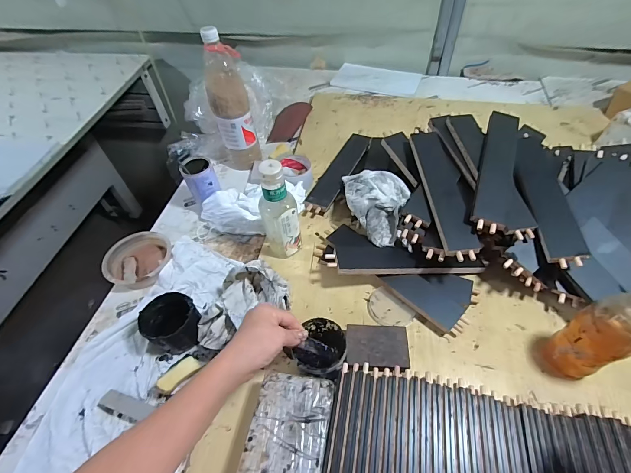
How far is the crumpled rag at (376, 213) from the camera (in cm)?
64.7
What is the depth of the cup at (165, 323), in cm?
54.3
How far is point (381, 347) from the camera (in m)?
0.51
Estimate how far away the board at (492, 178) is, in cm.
58.2
